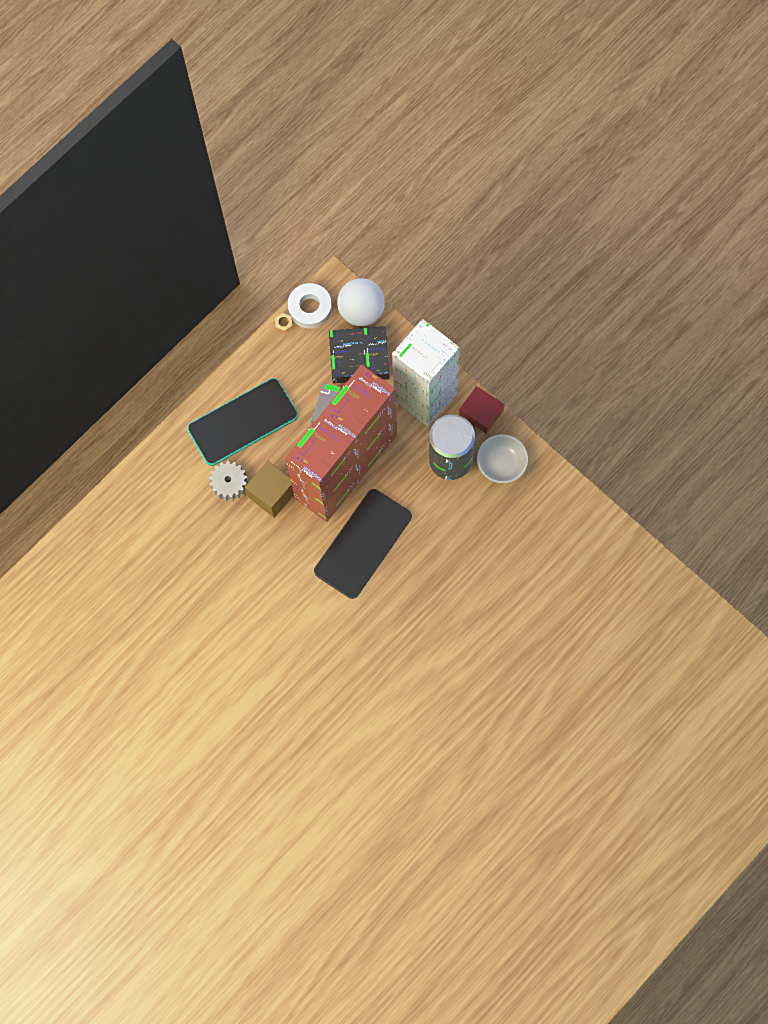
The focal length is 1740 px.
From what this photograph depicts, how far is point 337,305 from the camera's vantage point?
271.9cm

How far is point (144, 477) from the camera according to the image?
2.650 m

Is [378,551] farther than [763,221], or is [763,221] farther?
[763,221]

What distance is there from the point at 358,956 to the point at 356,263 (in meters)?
1.472

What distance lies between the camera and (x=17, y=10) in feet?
11.754

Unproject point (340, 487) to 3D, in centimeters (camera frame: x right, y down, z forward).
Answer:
(-6.4, -3.6, 255.3)

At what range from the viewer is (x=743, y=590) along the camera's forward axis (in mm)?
3229

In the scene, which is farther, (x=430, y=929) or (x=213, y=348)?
(x=213, y=348)

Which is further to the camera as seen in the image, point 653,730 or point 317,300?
point 317,300

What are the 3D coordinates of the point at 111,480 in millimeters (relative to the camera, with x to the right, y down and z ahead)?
(-414, -48, 2649)

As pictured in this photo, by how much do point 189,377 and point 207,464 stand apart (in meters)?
0.742

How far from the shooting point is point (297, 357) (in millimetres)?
2697

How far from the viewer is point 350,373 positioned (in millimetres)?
2659

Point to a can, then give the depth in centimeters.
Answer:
[451, 447], 252.5 centimeters

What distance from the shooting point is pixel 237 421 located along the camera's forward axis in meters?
2.662

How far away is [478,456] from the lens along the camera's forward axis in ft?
8.615

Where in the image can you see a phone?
(362, 543)

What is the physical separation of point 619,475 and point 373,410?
965mm

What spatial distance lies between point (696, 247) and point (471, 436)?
1.089 m
